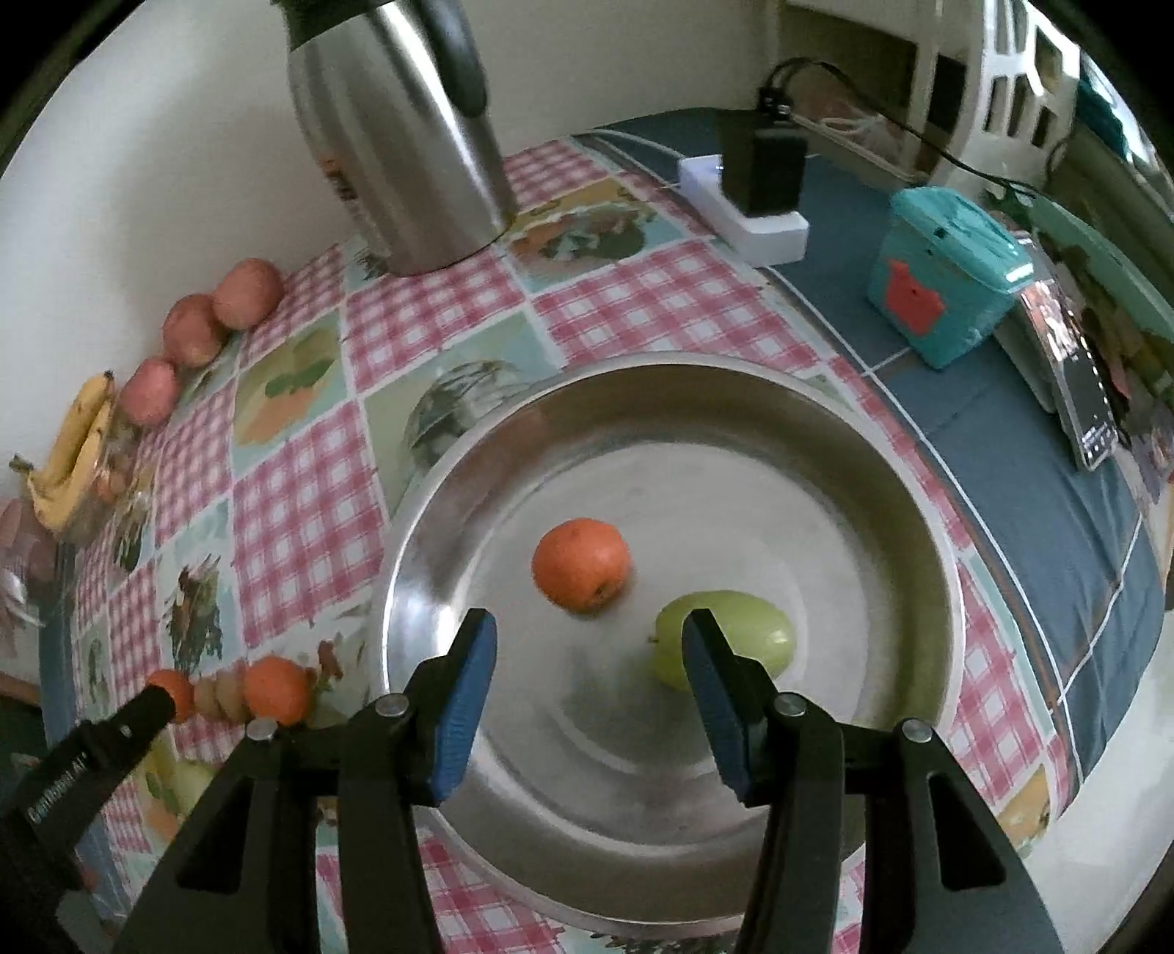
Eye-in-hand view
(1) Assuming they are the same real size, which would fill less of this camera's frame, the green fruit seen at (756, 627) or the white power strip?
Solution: the white power strip
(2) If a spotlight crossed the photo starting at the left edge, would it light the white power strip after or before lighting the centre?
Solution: after
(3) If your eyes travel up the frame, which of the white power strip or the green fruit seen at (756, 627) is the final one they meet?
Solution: the white power strip
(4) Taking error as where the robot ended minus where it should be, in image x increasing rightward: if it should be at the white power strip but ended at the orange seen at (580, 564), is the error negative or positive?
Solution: negative
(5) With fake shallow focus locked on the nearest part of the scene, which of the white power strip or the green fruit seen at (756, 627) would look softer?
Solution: the white power strip
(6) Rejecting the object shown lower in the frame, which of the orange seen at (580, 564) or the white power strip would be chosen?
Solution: the white power strip
